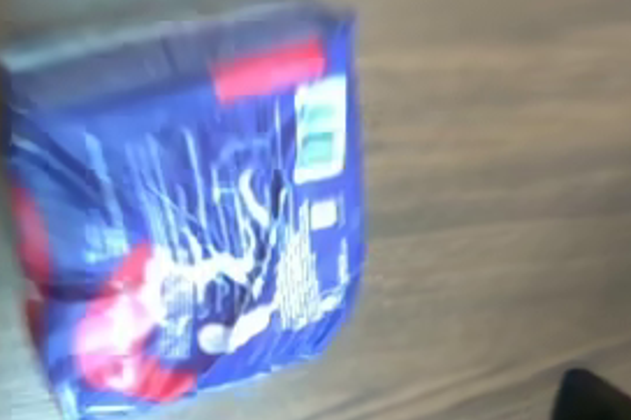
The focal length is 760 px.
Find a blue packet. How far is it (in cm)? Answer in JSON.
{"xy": [179, 140], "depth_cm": 24.0}
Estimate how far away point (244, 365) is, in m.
0.270
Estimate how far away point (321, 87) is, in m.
0.248
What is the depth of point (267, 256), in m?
0.260
